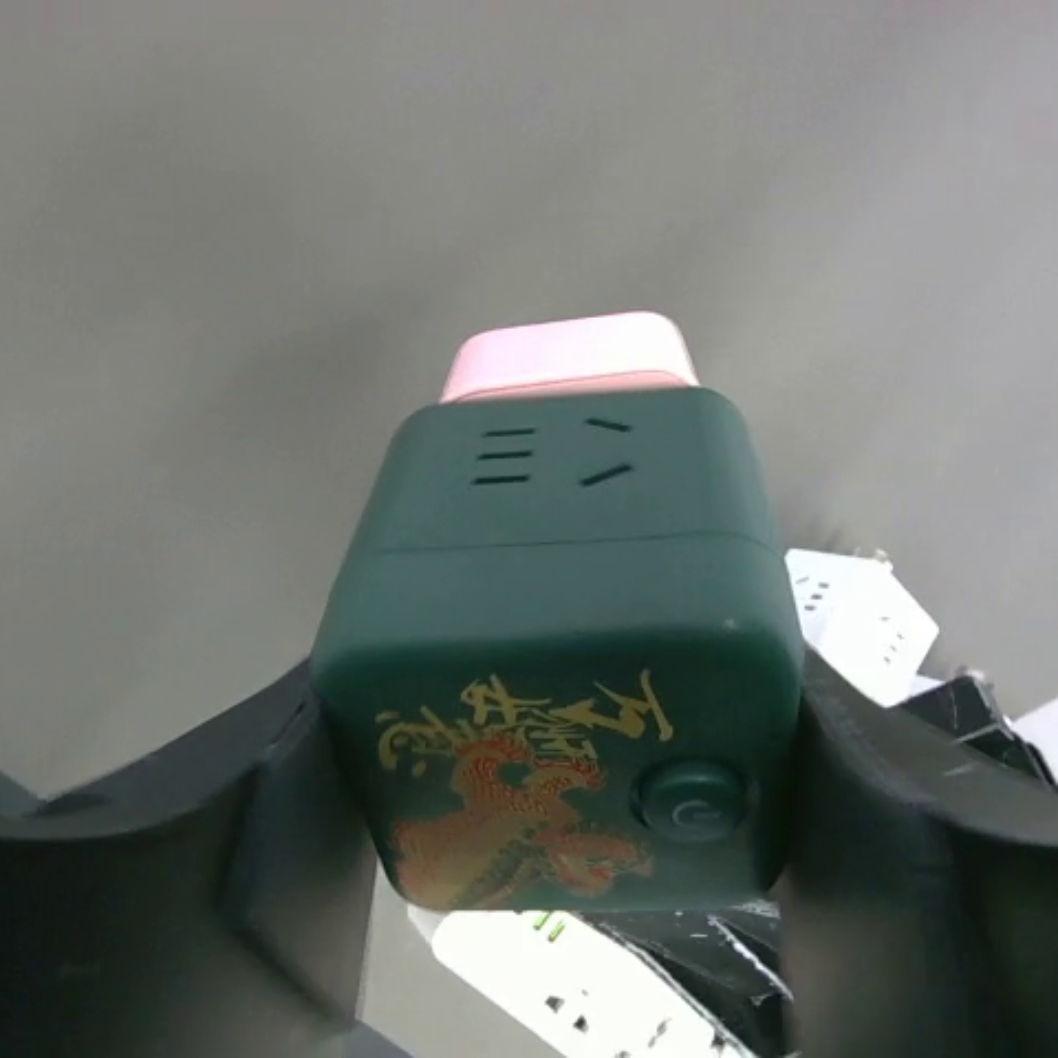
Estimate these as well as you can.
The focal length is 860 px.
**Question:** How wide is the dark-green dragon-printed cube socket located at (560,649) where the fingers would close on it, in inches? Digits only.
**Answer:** 2.2

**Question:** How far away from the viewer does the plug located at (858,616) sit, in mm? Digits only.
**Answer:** 381

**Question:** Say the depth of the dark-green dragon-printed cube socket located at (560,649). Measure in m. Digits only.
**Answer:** 0.097

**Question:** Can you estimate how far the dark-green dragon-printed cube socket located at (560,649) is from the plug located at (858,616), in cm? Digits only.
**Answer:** 31.3

